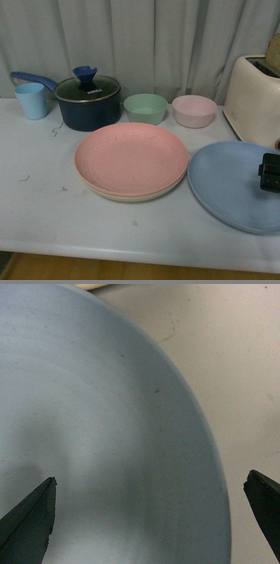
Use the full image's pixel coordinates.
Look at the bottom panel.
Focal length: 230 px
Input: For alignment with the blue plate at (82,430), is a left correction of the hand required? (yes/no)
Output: yes
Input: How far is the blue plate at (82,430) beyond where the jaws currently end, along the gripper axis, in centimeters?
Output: Roughly 2 cm ahead of the tips.
